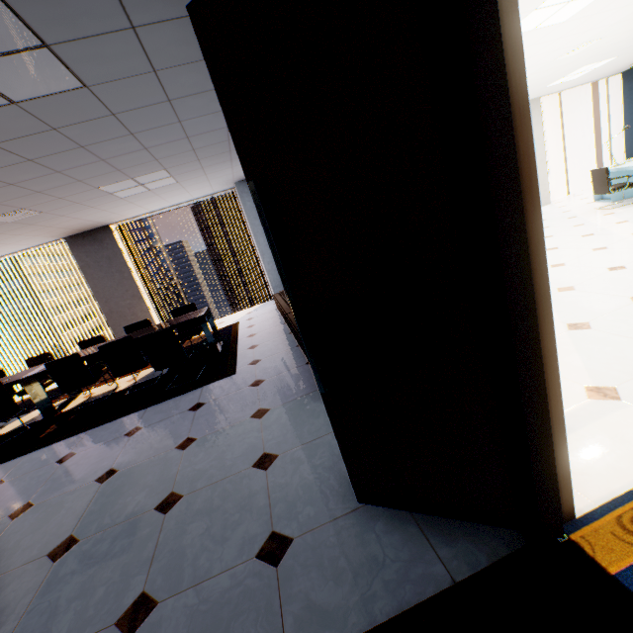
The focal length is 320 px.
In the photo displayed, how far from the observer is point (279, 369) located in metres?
4.07

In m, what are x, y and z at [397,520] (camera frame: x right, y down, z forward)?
(0.43, 1.08, 1.67)

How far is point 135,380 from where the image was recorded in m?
5.46

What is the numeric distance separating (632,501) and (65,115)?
14.5 feet

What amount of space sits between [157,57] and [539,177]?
431 inches

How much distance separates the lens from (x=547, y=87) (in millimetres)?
8000

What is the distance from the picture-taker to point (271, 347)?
499cm

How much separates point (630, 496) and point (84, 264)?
9245 mm

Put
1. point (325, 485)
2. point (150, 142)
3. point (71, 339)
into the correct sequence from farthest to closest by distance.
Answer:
point (71, 339) → point (150, 142) → point (325, 485)

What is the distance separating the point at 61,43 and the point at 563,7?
506 centimetres

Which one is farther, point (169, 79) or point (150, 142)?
point (150, 142)

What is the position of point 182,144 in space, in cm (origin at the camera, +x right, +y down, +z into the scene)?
(-170, -218, 402)

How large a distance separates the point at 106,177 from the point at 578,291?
6.05 metres

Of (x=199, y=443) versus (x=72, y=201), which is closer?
(x=199, y=443)

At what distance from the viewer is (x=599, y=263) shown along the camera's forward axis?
4.11 m

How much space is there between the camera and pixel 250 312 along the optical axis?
27.0 ft

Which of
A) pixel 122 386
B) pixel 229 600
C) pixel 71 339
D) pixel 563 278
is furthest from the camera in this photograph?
pixel 71 339

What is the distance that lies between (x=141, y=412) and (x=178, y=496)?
2.13 m

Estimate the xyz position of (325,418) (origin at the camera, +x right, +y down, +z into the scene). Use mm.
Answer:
(81, 885, 2736)

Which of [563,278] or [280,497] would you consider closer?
[280,497]

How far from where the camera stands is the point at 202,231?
60.0 metres

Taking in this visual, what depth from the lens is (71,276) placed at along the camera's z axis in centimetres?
7094

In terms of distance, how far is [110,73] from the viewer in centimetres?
228
